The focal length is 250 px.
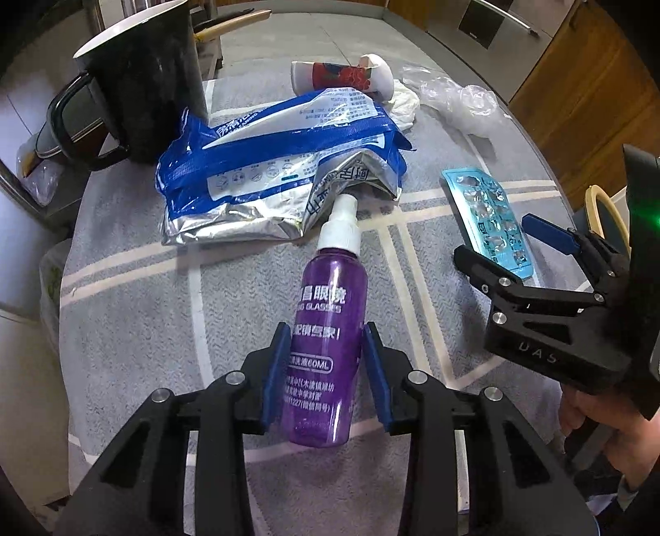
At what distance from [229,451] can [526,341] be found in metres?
0.12

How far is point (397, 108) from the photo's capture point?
7.11 inches

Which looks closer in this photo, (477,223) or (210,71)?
(477,223)

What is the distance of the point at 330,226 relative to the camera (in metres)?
0.12

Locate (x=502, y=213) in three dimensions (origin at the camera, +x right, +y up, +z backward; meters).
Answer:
(0.142, 0.046, -0.166)

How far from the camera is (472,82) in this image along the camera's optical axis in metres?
0.62

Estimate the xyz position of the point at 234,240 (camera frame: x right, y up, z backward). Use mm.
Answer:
(-53, 17, -138)

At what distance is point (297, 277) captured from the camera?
0.14m

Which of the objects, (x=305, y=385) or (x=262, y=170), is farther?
(x=262, y=170)

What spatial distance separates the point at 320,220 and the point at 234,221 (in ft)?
0.17

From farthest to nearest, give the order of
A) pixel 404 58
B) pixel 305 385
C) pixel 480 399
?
pixel 404 58, pixel 305 385, pixel 480 399

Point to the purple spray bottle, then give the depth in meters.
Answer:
[325,330], 0.101 meters

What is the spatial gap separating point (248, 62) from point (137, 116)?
0.73m

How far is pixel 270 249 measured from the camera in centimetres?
14.0

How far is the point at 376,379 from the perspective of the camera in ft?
0.27

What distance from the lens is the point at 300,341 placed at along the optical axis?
0.337ft

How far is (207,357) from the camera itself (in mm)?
116

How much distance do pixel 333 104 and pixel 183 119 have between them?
9.7cm
